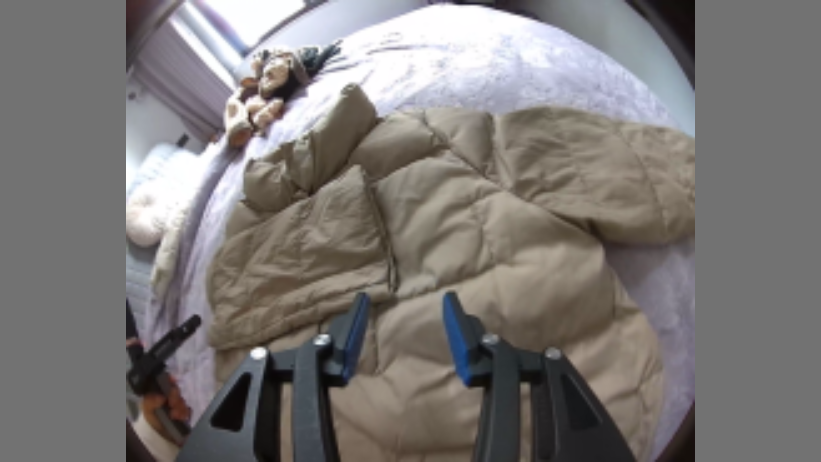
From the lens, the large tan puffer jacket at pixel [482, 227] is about 6.2 inches away.
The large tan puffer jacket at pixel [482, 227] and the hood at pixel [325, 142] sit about 7.9 inches from each other.
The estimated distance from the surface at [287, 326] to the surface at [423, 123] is 10.2 inches.
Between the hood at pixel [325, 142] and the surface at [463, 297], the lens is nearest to the surface at [463, 297].
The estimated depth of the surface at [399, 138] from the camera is 8.5 inches.
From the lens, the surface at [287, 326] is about 7.5 inches away.
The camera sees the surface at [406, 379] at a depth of 5.2 inches.
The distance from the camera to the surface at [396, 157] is 8.5 inches.
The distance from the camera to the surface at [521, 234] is 5.6 inches.
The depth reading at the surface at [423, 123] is 8.6 inches.
